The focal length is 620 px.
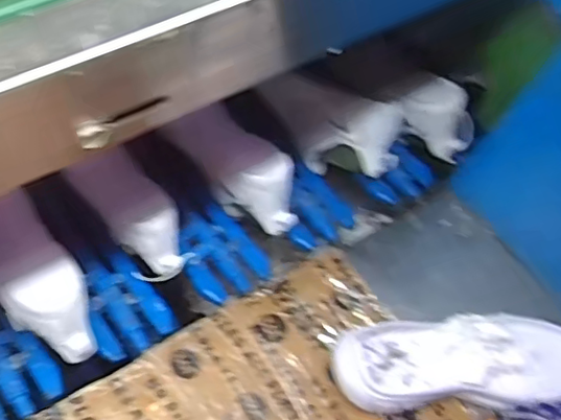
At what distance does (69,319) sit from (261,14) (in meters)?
0.454

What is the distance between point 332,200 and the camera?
0.856m

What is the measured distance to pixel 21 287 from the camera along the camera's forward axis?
0.569 m

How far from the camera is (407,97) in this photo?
0.872 meters

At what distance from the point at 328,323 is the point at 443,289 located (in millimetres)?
162

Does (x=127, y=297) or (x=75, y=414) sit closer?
(x=75, y=414)

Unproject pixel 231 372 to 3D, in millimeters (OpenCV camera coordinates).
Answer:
(-49, 166, 620)

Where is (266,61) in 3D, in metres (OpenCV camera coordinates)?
(-0.022, -0.188, 0.843)

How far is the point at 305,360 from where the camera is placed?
657mm

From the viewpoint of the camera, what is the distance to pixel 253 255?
75.0cm

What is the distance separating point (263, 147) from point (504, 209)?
14.99 inches

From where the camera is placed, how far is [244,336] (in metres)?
0.652

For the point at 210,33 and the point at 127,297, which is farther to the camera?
the point at 210,33

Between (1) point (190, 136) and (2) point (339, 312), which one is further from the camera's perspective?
(1) point (190, 136)

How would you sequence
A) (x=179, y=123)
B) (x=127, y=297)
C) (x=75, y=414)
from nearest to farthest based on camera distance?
(x=75, y=414)
(x=127, y=297)
(x=179, y=123)

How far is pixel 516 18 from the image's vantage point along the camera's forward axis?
786mm

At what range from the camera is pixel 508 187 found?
0.930 metres

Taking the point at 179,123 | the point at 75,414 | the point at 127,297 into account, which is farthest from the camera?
the point at 179,123

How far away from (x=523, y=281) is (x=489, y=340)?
0.503 feet

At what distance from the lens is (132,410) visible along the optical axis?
0.577 m

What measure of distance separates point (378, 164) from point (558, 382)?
1.058 feet

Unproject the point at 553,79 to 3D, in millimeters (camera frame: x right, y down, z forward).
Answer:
(297, -139, 791)

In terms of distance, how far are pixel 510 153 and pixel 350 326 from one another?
1.154 ft
